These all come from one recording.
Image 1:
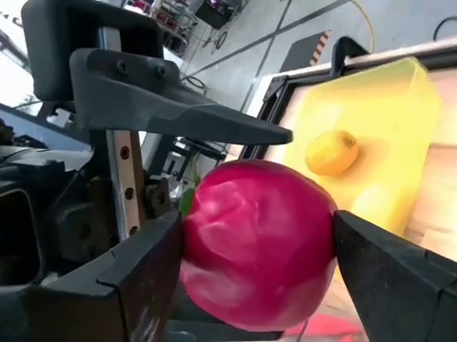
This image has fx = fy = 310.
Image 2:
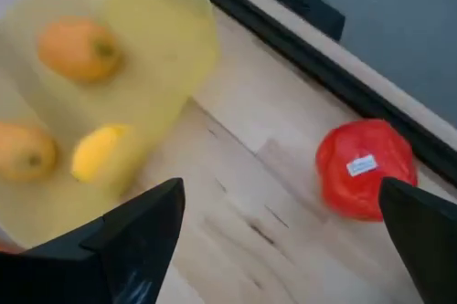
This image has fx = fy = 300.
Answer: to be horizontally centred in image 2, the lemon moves right.
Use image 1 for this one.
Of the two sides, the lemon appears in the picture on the right.
